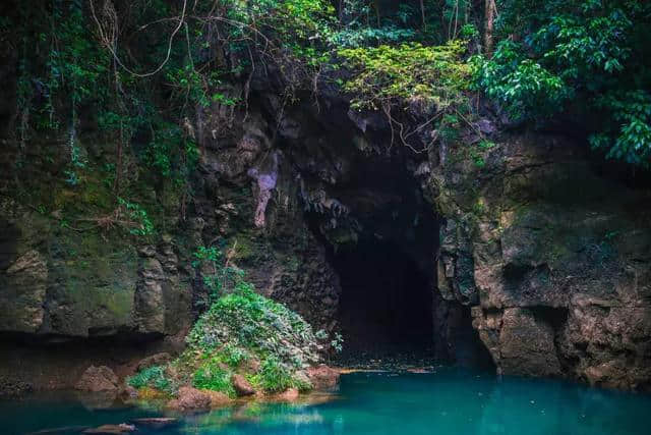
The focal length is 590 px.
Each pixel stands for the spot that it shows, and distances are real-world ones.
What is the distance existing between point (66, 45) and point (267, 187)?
206 inches

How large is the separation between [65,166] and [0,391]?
3.35 metres

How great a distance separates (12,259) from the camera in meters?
8.22

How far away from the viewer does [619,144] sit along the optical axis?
30.9ft

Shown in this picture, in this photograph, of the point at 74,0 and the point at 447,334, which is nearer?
the point at 74,0

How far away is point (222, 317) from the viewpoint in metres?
10.0

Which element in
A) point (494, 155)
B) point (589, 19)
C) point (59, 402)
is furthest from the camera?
point (494, 155)

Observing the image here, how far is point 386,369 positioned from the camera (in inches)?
512

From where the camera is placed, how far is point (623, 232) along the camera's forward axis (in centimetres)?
1031

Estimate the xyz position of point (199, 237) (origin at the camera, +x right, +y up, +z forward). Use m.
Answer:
(-2.43, -0.39, 11.51)

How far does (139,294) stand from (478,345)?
7914 mm

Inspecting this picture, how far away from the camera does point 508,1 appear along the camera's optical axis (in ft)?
38.0

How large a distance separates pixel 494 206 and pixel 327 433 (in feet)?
22.4

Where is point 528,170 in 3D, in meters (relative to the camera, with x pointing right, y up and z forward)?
(3.94, 0.91, 11.53)

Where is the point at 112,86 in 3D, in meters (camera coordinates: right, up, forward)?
(-3.48, 2.14, 9.70)

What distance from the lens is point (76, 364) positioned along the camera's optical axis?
30.5 ft

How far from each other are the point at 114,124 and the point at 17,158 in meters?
1.75

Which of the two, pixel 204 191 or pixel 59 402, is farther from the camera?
pixel 204 191

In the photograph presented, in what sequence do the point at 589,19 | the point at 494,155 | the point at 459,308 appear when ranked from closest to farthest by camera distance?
the point at 589,19 < the point at 494,155 < the point at 459,308

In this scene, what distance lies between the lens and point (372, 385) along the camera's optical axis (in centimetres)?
1029

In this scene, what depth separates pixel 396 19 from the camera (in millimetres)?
13203

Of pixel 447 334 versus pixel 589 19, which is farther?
pixel 447 334

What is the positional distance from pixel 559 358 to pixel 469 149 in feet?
14.4
